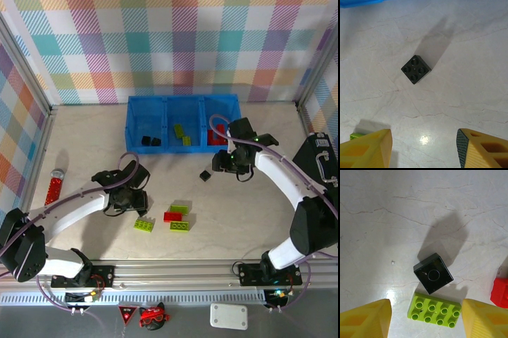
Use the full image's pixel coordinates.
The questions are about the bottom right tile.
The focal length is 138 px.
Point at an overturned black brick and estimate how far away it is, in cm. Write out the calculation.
Position in the image: (433, 272)
Opposite edges: (424, 259), (441, 287)
Span in the image = √((441 - 424)² + (287 - 259)²) = 33 px
Actual span ≈ 3.5 cm
Depth = focal length · actual span / span in the image = 138 · 3.5 / 33 = 14.6 cm
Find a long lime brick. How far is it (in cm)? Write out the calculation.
Position in the image: (435, 314)
Opposite edges: (410, 304), (458, 317)
Span in the image = √((458 - 410)² + (317 - 304)²) = 50 px
Actual span ≈ 6.1 cm
Depth = focal length · actual span / span in the image = 138 · 6.1 / 50 = 16.8 cm
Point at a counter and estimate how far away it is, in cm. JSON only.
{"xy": [367, 222], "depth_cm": 14.8}
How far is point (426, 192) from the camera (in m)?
0.148
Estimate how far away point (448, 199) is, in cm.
15.2
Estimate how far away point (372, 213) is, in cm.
14.6
